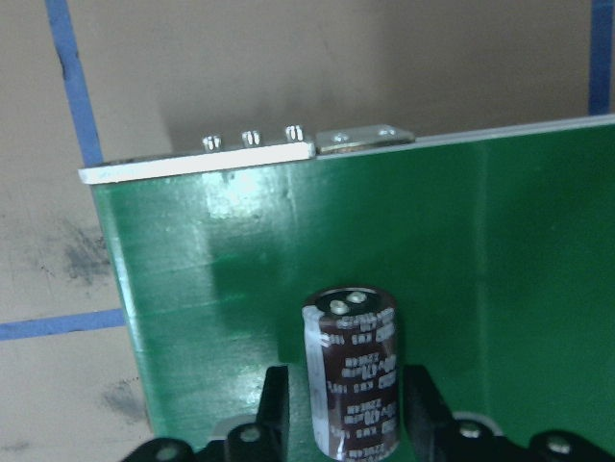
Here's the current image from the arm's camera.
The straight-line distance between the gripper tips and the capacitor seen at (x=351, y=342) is 1.5in.
